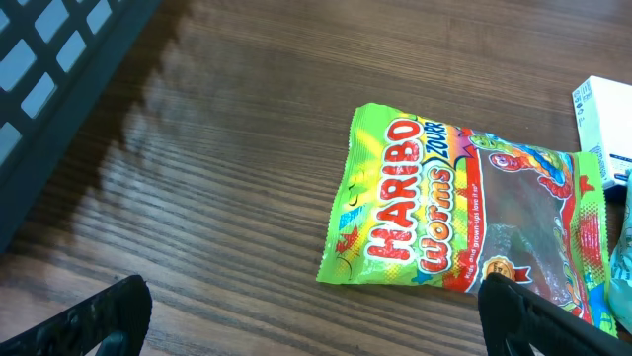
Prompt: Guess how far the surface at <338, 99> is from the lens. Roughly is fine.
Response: The camera is 263 mm from the surface at <338, 99>.

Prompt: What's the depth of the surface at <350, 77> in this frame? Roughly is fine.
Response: 276 mm from the camera.

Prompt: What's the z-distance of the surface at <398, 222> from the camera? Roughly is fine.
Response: 186 mm, roughly.

